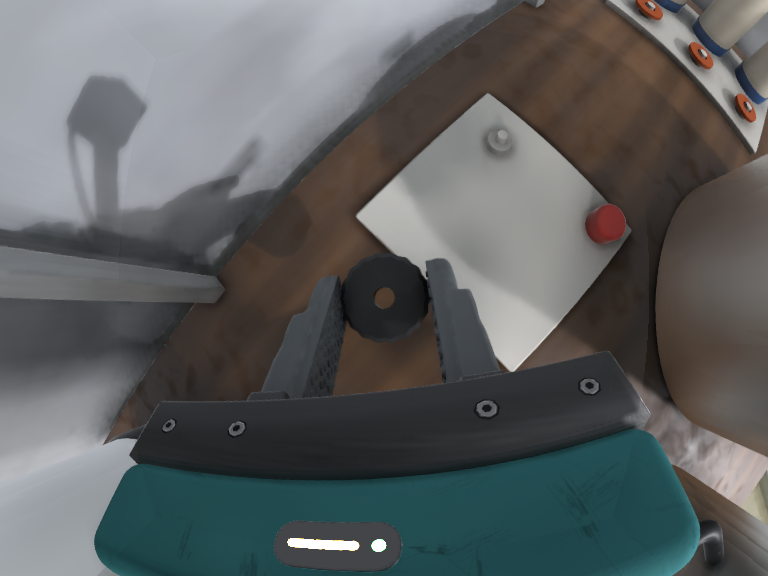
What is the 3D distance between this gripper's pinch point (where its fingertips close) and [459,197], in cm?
10.1

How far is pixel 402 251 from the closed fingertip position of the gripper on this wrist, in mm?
72

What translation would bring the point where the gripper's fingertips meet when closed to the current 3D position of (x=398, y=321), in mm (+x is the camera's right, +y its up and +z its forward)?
(5, -14, -14)

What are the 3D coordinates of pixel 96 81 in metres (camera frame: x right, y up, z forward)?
(-0.118, 0.084, 0.083)

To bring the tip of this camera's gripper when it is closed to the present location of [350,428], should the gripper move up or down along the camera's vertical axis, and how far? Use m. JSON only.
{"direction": "down", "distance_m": 0.027}

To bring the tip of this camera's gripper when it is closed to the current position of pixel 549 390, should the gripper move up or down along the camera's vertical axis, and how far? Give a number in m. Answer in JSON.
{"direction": "down", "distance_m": 0.020}

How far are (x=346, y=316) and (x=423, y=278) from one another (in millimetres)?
36

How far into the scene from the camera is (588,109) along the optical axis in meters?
0.216

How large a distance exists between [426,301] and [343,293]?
35 mm

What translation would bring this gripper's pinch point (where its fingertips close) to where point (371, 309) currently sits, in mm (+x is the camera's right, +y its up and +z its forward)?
(-6, -10, -12)

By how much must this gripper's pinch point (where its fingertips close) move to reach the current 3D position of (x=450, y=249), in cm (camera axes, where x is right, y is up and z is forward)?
(4.3, 2.4, 6.3)

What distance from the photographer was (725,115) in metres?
0.188

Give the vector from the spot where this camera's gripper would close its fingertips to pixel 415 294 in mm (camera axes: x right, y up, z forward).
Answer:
(12, -3, -14)

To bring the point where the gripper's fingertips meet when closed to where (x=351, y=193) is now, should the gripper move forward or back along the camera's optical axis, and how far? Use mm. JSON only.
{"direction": "forward", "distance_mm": 84}

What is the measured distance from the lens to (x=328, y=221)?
9.34 inches

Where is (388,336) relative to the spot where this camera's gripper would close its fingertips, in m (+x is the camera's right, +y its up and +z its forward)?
(0.001, -0.021, -0.013)

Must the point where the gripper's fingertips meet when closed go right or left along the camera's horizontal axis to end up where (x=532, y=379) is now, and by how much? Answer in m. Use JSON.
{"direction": "right", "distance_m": 0.028}

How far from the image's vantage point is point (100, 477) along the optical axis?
121 millimetres

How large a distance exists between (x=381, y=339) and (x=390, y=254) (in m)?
0.036

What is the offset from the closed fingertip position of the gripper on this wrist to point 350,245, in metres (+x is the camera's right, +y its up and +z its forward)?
(-0.024, 0.029, 0.082)
